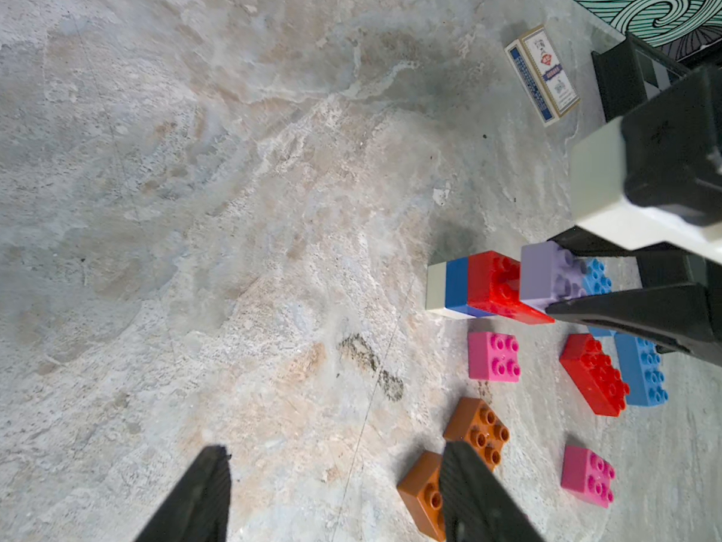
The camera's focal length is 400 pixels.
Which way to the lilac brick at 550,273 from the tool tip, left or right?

Hmm, right.

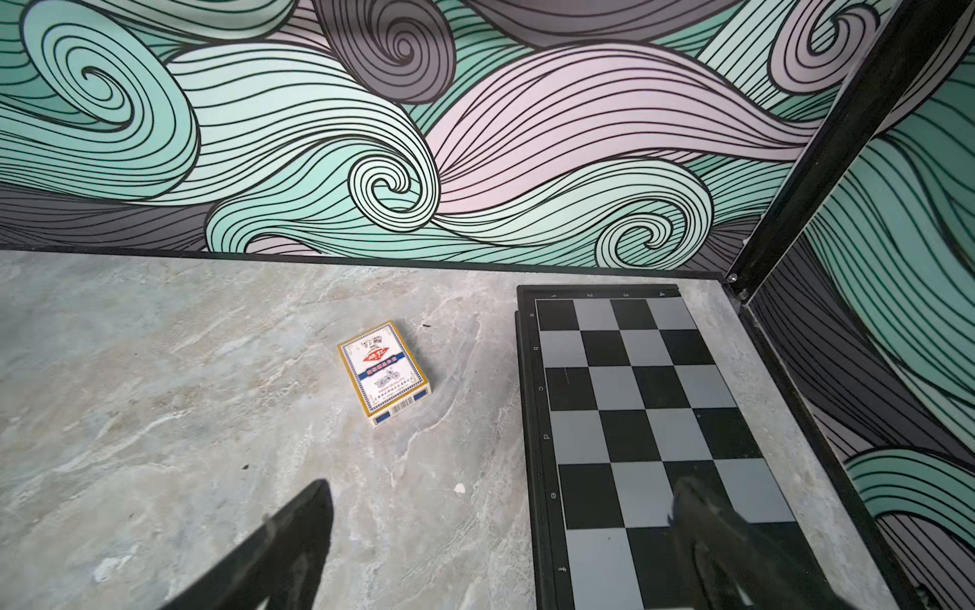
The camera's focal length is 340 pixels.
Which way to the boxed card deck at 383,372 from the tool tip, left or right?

Hmm, left.

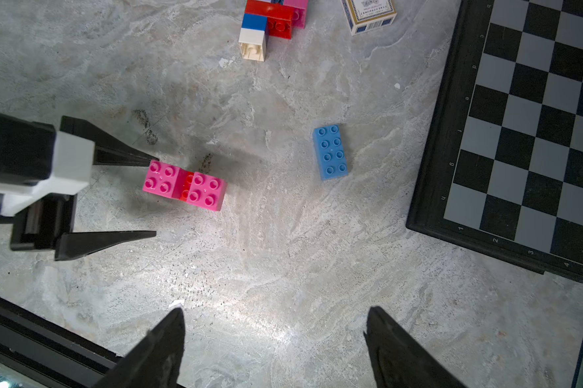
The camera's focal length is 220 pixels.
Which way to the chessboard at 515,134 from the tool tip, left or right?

Hmm, right.

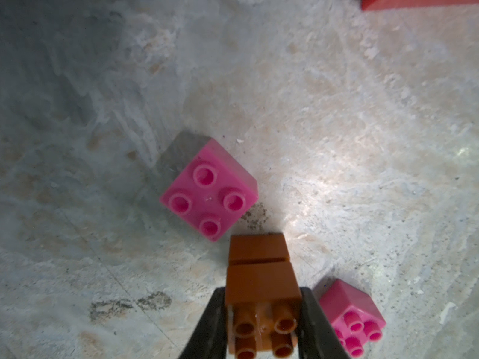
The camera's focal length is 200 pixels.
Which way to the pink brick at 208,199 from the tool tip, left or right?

Hmm, left.

